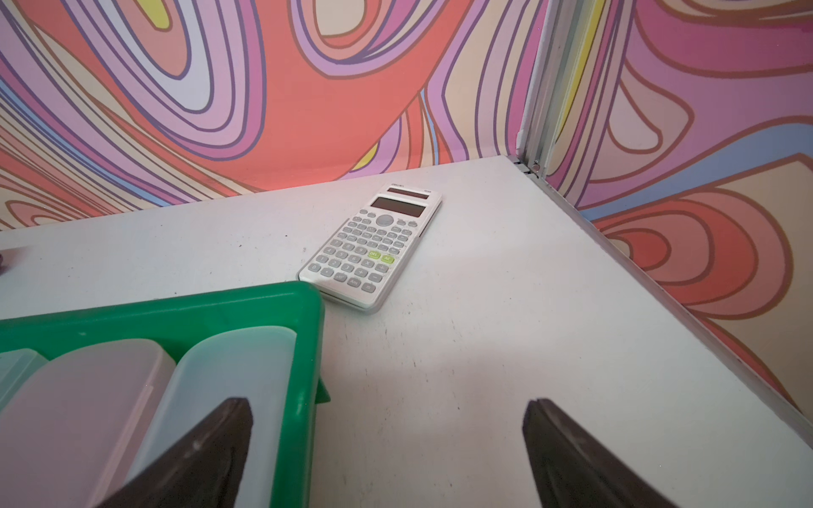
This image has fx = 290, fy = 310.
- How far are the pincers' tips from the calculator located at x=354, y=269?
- Roughly 16.8 centimetres.
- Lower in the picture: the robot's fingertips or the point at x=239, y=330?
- The robot's fingertips.
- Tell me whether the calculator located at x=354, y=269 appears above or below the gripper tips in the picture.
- Above.
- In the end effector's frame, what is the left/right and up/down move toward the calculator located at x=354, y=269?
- Left by 4.0 centimetres, down by 3.7 centimetres.
